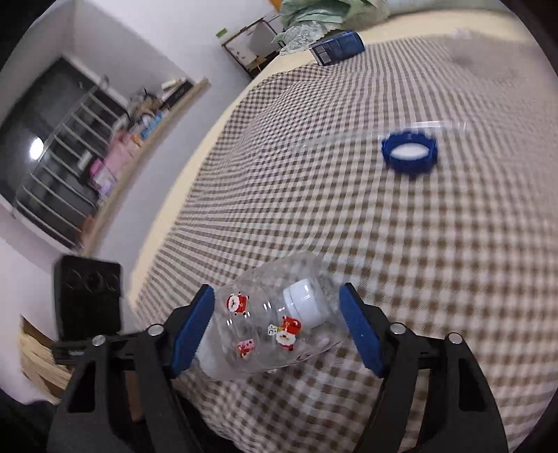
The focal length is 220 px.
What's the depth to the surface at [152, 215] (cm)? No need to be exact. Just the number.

105

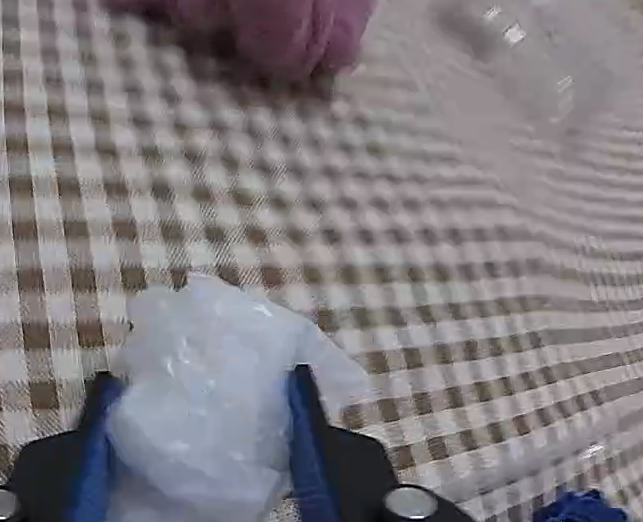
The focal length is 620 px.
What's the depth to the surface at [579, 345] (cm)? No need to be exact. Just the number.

19

